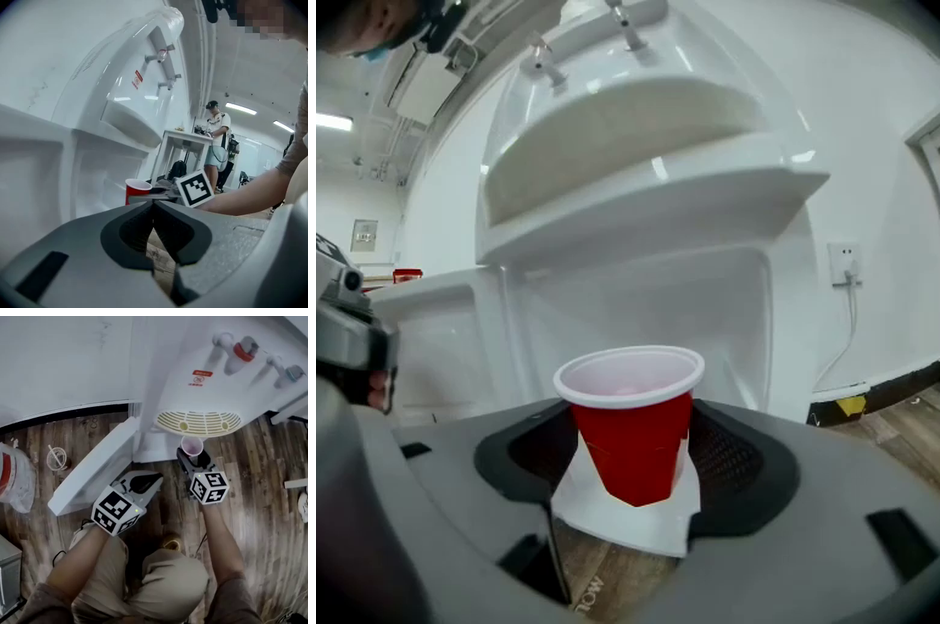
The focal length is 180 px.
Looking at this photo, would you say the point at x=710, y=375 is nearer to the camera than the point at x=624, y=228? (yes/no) no
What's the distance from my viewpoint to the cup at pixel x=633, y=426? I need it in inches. 2.5 inches
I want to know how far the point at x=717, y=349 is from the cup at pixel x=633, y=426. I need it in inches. 9.7 inches
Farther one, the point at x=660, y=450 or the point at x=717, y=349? the point at x=717, y=349
